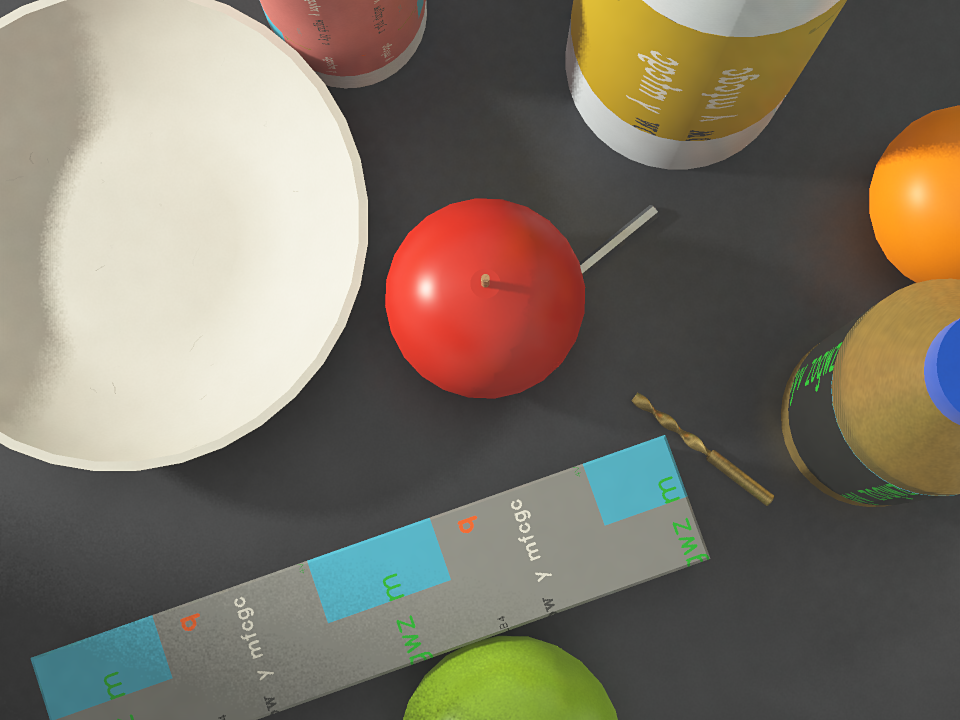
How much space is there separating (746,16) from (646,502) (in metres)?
0.168

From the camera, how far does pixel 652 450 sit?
0.546m

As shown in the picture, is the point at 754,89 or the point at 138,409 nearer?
the point at 754,89

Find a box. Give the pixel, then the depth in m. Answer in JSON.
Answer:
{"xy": [388, 598], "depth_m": 0.540}

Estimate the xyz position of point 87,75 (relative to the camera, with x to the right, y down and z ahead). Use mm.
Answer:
(-131, -95, 593)

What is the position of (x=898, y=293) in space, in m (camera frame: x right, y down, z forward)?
(0.116, -0.018, 0.492)

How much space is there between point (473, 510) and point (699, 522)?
8.7cm

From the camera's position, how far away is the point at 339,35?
54.6 centimetres

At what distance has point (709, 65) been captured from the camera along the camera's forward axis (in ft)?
1.571

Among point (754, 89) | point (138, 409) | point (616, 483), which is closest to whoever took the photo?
point (754, 89)

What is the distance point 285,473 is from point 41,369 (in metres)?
0.087

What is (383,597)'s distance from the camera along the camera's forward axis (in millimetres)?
540

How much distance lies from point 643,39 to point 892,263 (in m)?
0.145

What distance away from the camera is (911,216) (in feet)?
1.810

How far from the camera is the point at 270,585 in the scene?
541 millimetres

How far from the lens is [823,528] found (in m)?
0.587

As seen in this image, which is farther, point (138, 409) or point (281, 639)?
point (138, 409)

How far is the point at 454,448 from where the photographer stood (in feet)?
1.937
